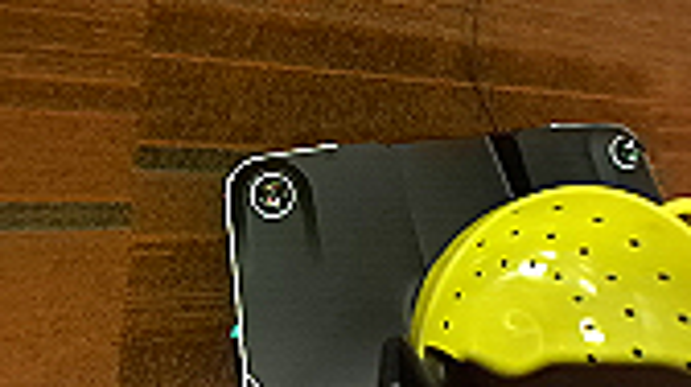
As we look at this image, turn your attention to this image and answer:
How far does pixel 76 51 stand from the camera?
710 mm

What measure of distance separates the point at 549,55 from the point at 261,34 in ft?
2.387

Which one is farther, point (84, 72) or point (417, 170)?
point (84, 72)

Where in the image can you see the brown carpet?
[92, 257]

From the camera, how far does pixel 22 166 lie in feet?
2.158

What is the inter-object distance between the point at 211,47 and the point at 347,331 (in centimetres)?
63.0

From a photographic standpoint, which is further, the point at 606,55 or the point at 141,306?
the point at 606,55

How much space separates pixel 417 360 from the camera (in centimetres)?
11.7

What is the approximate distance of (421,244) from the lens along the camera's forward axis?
1.626 feet

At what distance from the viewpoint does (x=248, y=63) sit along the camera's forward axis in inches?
30.60

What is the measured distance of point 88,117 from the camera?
0.694 metres

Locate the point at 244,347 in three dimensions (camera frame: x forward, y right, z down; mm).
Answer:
(414, -111, 171)

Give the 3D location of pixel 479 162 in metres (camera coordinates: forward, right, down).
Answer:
(0.574, 0.206, -0.047)

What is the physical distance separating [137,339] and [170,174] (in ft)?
0.969

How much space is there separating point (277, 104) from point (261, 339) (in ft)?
1.645

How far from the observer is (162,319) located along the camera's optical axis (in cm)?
65.7

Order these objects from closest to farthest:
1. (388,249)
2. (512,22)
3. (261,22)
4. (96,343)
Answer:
1. (388,249)
2. (96,343)
3. (261,22)
4. (512,22)

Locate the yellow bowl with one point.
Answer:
(561, 282)

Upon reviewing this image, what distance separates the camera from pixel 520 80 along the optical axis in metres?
0.933
